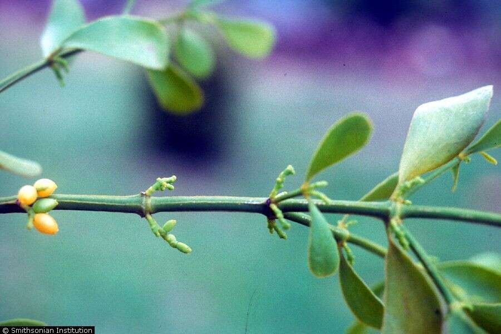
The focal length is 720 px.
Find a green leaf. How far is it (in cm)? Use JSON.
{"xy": [124, 40], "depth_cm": 17.9}
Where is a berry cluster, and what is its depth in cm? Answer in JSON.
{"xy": [39, 205], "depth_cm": 15.1}
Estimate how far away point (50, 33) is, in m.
0.20
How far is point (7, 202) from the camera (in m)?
0.15
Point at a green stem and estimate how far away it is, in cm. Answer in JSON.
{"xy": [340, 234], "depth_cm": 15.8}
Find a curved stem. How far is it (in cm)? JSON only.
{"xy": [428, 266], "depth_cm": 13.9}
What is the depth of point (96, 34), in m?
0.18
